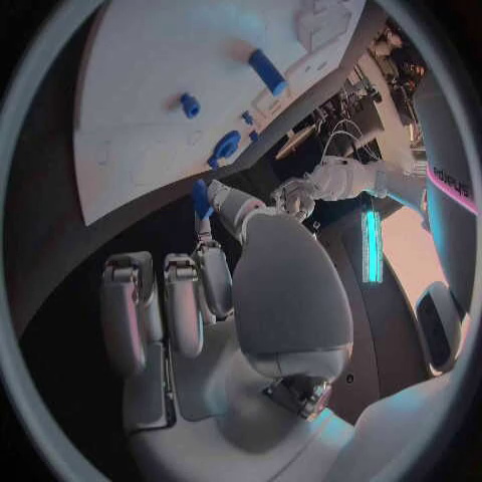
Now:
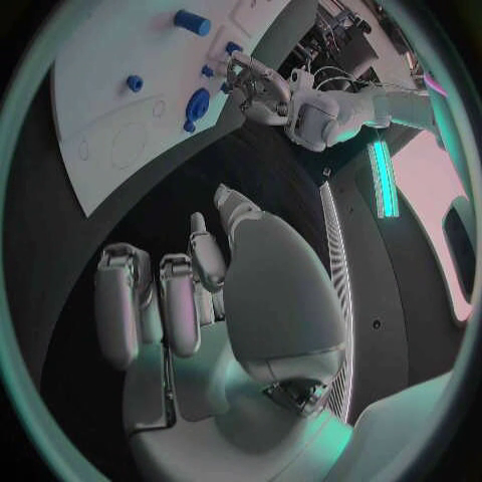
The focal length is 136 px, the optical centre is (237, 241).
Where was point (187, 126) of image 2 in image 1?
[211, 160]
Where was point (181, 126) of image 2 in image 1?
[205, 159]
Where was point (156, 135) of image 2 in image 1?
[181, 162]
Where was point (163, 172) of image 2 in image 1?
[172, 197]
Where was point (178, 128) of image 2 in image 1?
[201, 160]
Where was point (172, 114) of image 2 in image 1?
[202, 147]
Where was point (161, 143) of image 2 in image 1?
[182, 170]
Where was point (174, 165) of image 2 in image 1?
[184, 192]
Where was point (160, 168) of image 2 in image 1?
[171, 192]
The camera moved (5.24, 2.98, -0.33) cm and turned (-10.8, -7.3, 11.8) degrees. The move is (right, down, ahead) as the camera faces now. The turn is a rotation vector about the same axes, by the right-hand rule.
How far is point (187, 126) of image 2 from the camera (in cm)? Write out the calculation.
In image 1: (211, 160)
Lens distortion: too large to triangulate
Depth: about 23.2 cm
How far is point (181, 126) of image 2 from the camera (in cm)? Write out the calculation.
In image 1: (205, 159)
Lens distortion: too large to triangulate
Depth: about 22.6 cm
